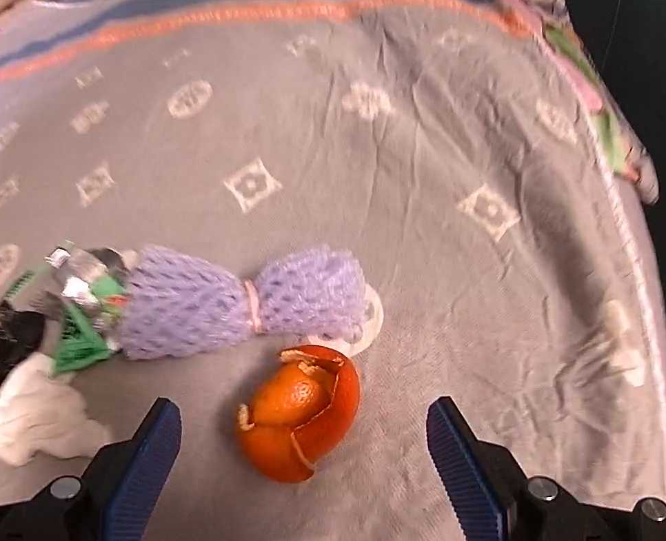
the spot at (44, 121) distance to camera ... 39.3 centimeters
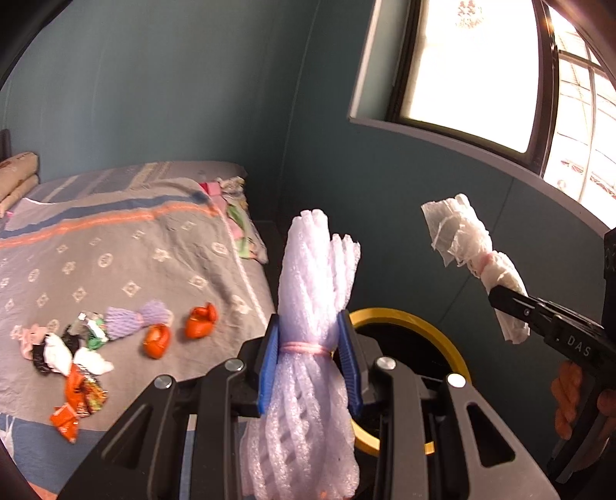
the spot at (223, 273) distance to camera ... 47.7 centimeters
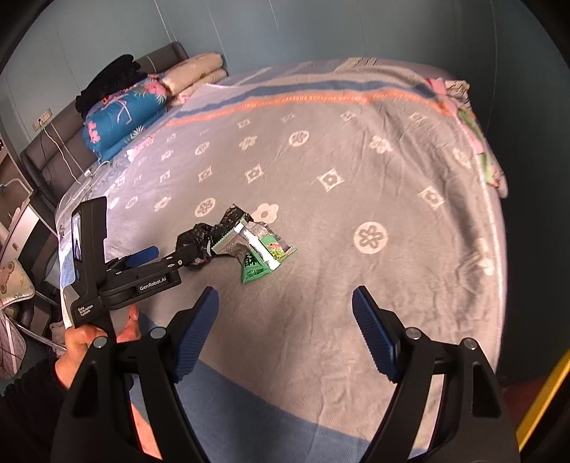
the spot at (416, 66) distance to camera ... 78.7 centimeters
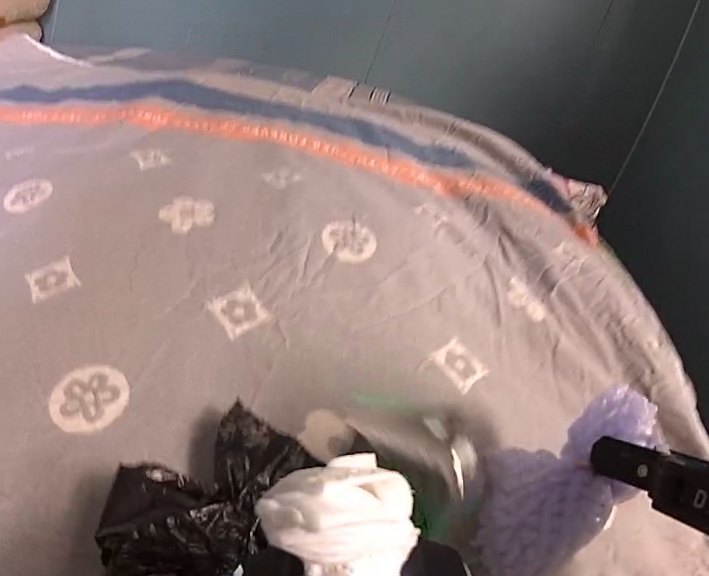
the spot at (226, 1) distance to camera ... 132.0 centimeters
